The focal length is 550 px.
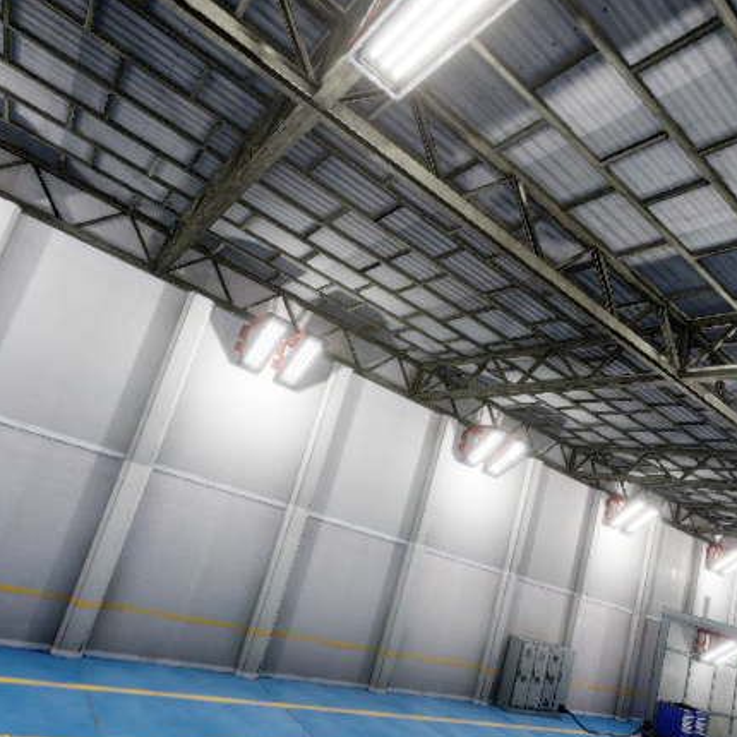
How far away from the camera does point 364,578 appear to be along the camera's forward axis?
47.5 ft

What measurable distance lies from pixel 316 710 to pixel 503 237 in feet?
34.4

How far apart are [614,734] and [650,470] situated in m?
9.13

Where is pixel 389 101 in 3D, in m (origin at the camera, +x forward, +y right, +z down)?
(7.25, 0.26, -3.30)

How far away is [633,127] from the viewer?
6.61 m

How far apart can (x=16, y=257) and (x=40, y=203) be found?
1.25 m

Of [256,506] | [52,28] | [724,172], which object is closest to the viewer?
[724,172]

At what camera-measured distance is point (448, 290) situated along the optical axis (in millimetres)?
11600

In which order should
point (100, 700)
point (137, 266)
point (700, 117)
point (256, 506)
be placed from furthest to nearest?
point (256, 506)
point (137, 266)
point (100, 700)
point (700, 117)

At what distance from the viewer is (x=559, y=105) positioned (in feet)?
21.8

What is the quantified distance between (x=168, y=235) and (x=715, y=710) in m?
25.6

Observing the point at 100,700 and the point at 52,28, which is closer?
the point at 52,28

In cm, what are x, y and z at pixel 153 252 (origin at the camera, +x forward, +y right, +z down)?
(1246, -477, -250)

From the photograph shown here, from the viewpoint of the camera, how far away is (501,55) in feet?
20.6

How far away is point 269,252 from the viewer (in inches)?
487

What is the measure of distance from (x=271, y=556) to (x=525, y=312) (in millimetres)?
8206

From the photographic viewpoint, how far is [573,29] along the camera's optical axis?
579 centimetres

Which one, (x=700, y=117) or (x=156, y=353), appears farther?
(x=156, y=353)

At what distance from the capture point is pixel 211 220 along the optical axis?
914 centimetres

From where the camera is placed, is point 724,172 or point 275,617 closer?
point 724,172

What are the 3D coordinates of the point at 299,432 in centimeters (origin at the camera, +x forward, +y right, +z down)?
(1388, -178, 169)

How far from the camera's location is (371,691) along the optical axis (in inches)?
554

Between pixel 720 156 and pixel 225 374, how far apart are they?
10.2 meters
